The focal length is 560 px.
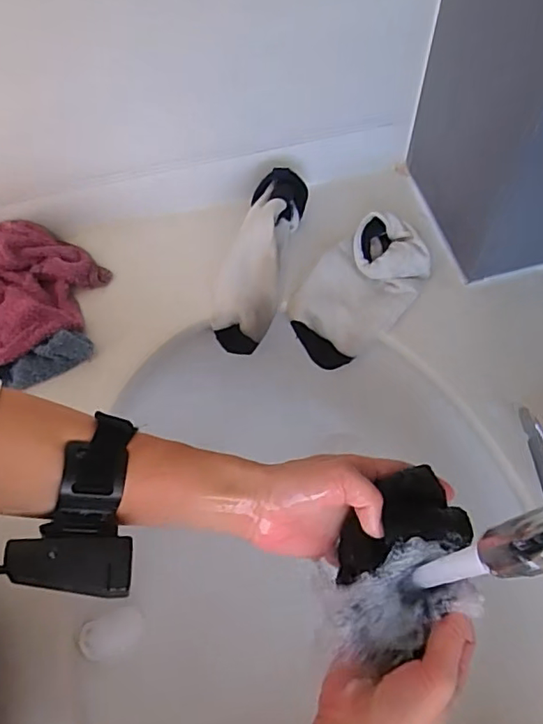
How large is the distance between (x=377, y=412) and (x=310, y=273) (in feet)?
0.578

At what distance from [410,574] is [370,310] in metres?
0.235

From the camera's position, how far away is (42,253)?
0.536 meters

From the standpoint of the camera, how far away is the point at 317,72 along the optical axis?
505 mm

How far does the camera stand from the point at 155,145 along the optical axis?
0.529 m

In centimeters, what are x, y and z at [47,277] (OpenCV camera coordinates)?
(-21.2, -8.0, 52.9)

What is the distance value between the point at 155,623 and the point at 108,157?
42.0 cm

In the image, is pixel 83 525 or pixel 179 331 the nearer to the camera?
pixel 83 525

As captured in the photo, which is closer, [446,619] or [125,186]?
[446,619]

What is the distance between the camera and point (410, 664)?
343 mm

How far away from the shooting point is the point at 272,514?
0.360 m

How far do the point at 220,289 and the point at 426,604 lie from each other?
317 millimetres

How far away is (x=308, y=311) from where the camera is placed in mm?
521

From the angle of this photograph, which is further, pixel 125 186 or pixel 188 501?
pixel 125 186

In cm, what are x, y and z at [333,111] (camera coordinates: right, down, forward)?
(6.0, -24.1, 53.6)

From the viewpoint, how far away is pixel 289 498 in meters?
0.358

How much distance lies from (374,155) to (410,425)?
0.288 meters

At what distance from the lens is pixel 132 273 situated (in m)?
0.556

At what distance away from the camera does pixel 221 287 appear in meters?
0.527

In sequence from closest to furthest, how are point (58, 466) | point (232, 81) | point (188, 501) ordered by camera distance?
point (58, 466)
point (188, 501)
point (232, 81)

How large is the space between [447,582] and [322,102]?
428 millimetres

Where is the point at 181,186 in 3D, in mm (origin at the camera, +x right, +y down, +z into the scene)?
(-91, -177, 561)

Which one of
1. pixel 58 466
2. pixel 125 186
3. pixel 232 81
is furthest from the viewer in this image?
pixel 125 186
